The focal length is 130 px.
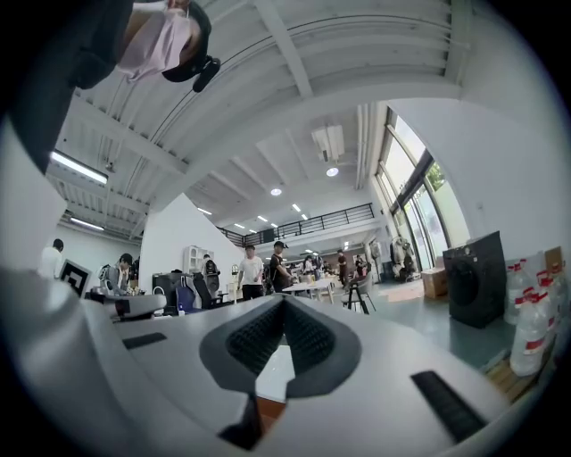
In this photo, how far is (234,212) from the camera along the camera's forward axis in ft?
24.736

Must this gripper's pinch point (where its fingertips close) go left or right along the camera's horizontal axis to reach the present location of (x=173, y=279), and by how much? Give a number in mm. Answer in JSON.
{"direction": "left", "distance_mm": 2046}

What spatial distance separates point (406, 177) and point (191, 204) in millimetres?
6579

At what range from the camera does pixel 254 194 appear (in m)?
7.290

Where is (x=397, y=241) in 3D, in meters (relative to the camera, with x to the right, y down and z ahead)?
(3.687, 0.466, 3.710)

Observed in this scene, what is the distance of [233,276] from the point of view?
4714mm

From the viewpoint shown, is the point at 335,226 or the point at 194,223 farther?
the point at 335,226

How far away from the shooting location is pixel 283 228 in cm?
720.6

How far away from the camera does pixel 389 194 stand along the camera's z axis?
460.1 cm

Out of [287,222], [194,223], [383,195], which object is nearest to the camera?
[194,223]

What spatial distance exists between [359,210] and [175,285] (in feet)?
23.335

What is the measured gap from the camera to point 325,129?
12.884 feet

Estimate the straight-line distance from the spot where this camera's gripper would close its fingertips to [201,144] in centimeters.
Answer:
206.8

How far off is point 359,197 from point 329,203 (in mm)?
1565

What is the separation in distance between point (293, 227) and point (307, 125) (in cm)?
467.4

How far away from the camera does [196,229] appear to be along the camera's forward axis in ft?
12.380

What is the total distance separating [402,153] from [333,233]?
4230 mm

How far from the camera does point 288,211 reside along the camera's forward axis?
7025mm

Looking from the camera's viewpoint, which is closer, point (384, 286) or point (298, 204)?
point (384, 286)

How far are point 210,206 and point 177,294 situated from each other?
6.586 metres

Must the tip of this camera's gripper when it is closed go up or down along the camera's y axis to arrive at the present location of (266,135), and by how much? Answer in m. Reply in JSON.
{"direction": "up", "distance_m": 1.055}

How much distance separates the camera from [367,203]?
595.2 centimetres

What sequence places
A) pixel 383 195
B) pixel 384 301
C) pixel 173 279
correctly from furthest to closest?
pixel 383 195 > pixel 384 301 > pixel 173 279

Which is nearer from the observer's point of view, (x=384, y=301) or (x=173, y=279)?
(x=173, y=279)

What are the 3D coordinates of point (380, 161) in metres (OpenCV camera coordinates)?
(3.705, -2.608, 4.344)

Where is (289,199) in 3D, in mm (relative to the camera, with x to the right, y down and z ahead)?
(170, -1448, 6878)

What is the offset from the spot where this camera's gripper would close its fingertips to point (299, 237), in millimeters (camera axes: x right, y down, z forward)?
(654, 465, 6489)
